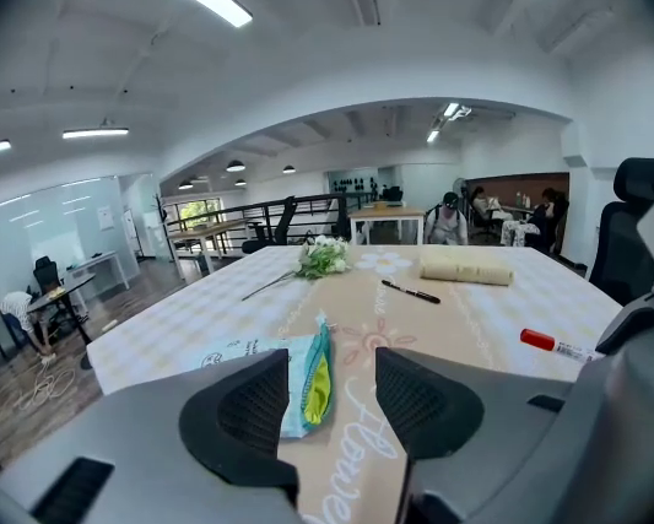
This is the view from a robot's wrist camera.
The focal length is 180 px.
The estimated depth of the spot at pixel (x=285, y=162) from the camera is 481.0 centimeters.
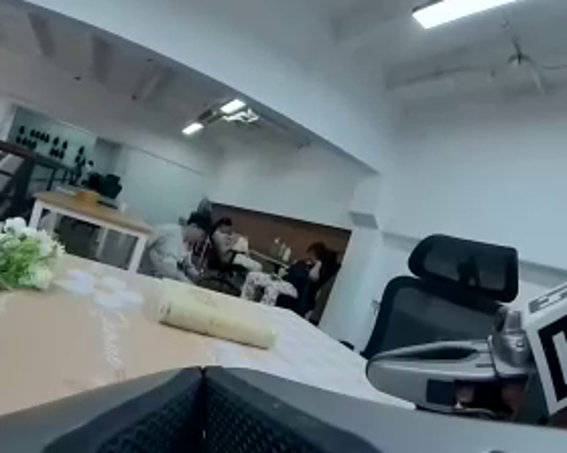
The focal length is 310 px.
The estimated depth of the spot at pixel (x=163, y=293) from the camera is 54.4 centimeters.
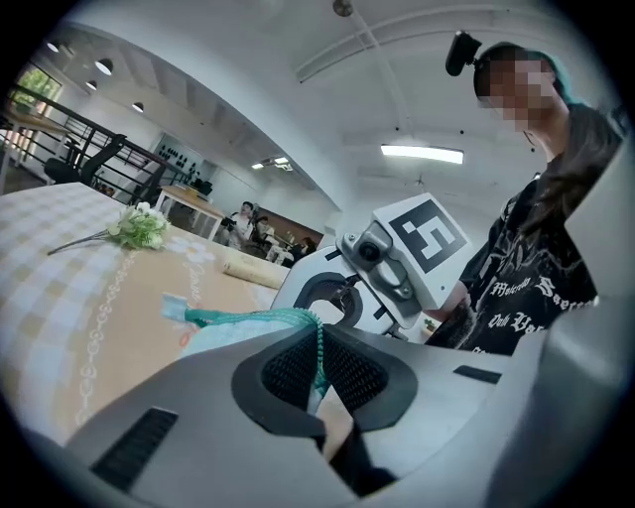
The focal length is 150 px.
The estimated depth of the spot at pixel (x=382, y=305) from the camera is 11.8 centimeters.
